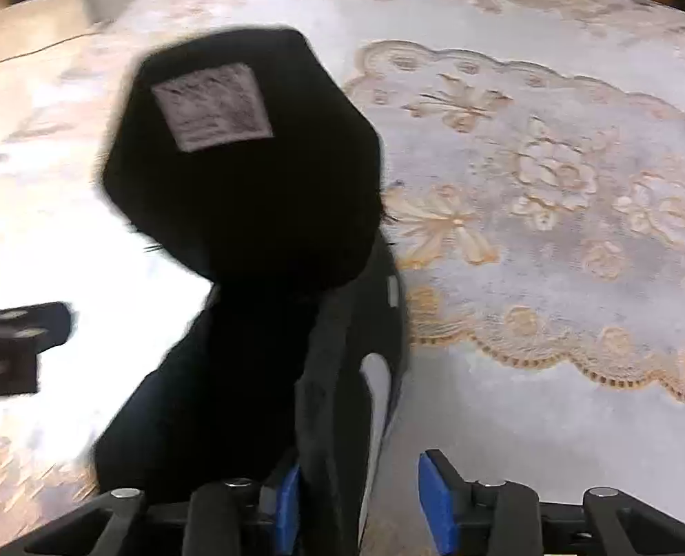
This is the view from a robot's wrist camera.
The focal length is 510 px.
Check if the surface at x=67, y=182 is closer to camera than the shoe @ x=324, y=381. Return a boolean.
False
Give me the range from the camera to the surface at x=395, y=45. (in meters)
0.396
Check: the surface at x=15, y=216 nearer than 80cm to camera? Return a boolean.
True
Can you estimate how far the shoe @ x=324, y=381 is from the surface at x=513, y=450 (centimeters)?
13.6
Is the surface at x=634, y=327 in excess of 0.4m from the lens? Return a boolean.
False
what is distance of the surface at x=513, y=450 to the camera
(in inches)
8.7
